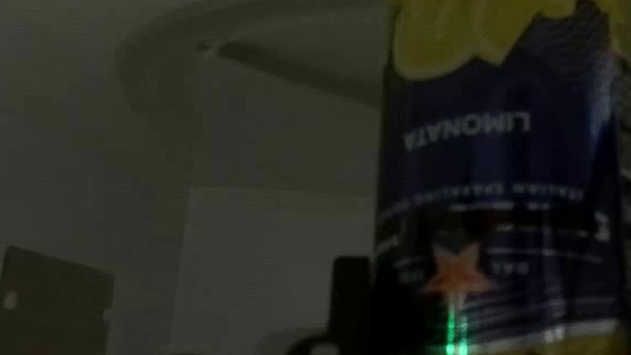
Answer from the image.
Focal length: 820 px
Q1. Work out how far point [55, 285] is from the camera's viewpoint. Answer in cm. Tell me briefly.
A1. Around 38.9 cm.

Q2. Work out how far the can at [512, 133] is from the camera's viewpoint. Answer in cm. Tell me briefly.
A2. Around 14.8 cm.

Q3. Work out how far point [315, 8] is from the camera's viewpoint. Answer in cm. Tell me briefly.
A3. Around 26.0 cm.

